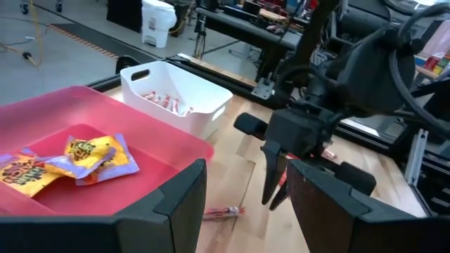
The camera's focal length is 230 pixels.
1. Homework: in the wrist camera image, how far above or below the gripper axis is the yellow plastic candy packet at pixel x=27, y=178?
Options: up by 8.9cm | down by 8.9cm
down by 8.9cm
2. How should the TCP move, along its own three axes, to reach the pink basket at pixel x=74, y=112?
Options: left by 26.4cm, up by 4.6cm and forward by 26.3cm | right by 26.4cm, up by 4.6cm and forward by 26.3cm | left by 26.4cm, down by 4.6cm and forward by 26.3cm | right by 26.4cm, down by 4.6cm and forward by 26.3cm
left by 26.4cm, down by 4.6cm and forward by 26.3cm
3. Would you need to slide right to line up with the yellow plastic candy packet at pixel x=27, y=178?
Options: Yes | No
No
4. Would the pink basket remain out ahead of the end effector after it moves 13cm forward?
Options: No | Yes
Yes
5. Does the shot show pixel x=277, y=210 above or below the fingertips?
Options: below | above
below
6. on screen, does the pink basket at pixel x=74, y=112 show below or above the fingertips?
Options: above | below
above
